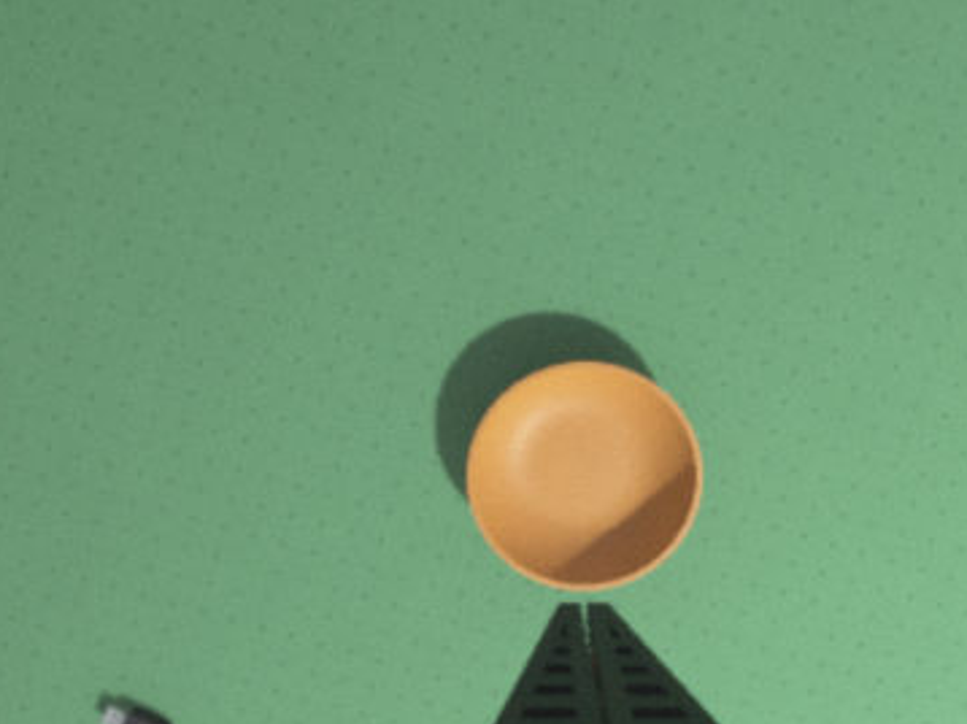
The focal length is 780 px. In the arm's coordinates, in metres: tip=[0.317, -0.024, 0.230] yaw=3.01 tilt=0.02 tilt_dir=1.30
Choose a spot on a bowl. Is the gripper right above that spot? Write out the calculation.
Bowl: pixel (584, 476)
Spot straight below the gripper: (551, 381)
Error right in the image: about 0.018 m
Error up in the image: about -0.054 m
Image right, in the arm's axes = (cos(yaw), sin(yaw)) = (cos(3.01), sin(3.01)) = (-0.991, 0.131)
Image up, in the arm's axes = (-sin(yaw), cos(yaw)) = (-0.131, -0.991)
Move = error right * image right + error up * image up = 0.018 * (-0.991, 0.131) + (-0.054) * (-0.131, -0.991) = (-0.011, 0.056) m
New position = tip + move = (0.317, -0.024) + (-0.011, 0.056) = (0.306, 0.032) m
Distance to move = sqrt((-0.011)^2 + 0.056^2) = 0.057 m
Lined up (within 0.02 m)? 0.057 >= 0.02, so no
